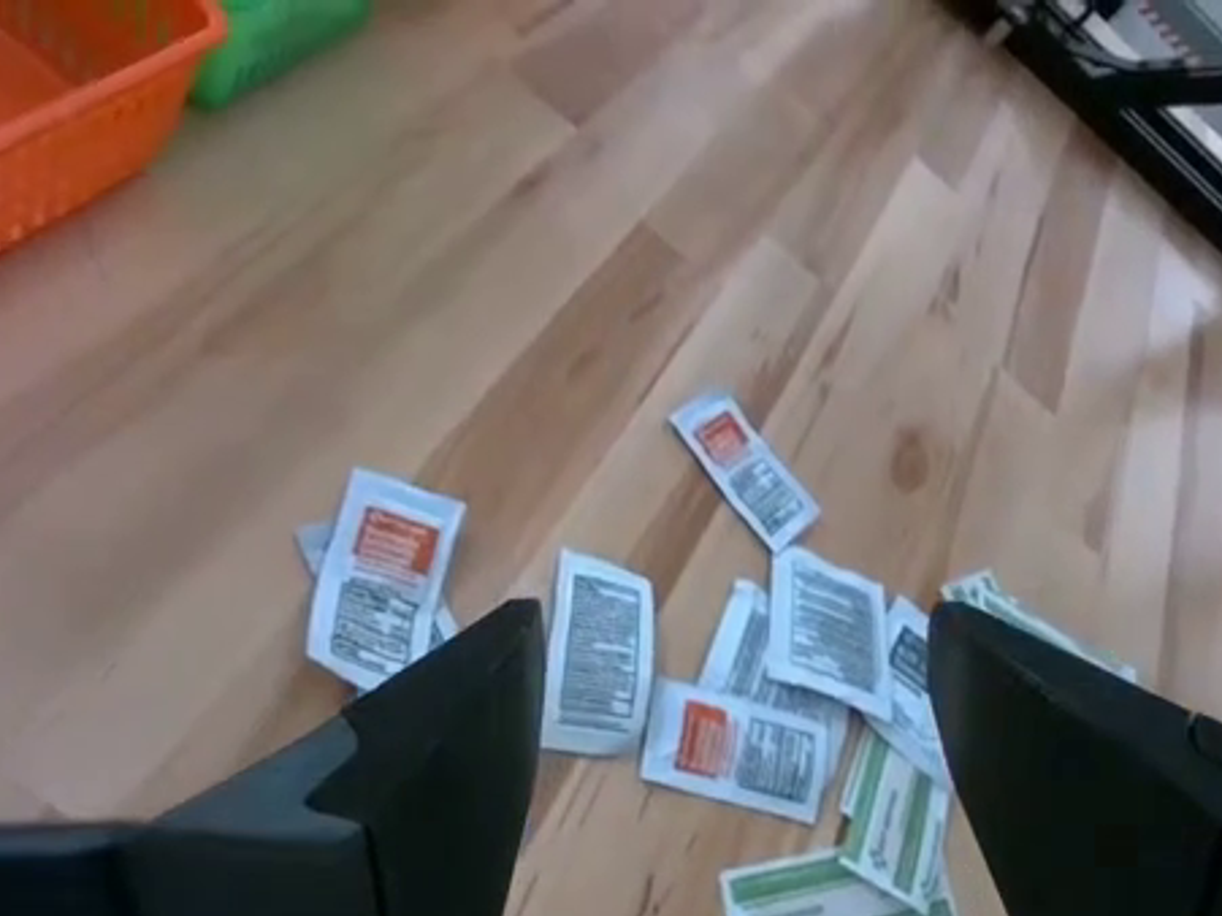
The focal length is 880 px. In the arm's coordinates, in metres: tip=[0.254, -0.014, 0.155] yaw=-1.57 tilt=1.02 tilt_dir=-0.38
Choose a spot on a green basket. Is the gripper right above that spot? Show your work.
Green basket: pixel (261, 44)
Going straight down, the gripper lands at: (397, 850)
Offset right in the image ≈ -0.092 m
Offset up in the image ≈ 0.221 m
Image right, in the arm's axes = (cos(yaw), sin(yaw)) = (cos(-1.57), sin(-1.57)) = (0.001, -1.000)
Image up, in the arm's axes = (-sin(yaw), cos(yaw)) = (1.000, 0.001)
Move = offset right · image right + offset up · image up = -0.092 · (0.001, -1.000) + 0.221 · (1.000, 0.001) = (0.221, 0.092) m
Target = tip + move = (0.254, -0.014) + (0.221, 0.092) = (0.475, 0.078) m
Length of the move = √(0.221² + 0.092²) = 0.239 m
Lined up (within 0.02 m)? 0.239 ≥ 0.02, so no
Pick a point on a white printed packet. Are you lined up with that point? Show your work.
White printed packet: pixel (749, 472)
Going straight down, the gripper lands at: (397, 850)
Offset right in the image ≈ 0.104 m
Offset up in the image ≈ 0.142 m
Image right, in the arm's axes = (cos(yaw), sin(yaw)) = (cos(-1.57), sin(-1.57)) = (0.001, -1.000)
Image up, in the arm's axes = (-sin(yaw), cos(yaw)) = (1.000, 0.001)
Move = offset right · image right + offset up · image up = 0.104 · (0.001, -1.000) + 0.142 · (1.000, 0.001) = (0.142, -0.104) m
Target = tip + move = (0.254, -0.014) + (0.142, -0.104) = (0.396, -0.118) m
Length of the move = √(0.142² + (-0.104)²) = 0.176 m
Lined up (within 0.02 m)? 0.176 ≥ 0.02, so no
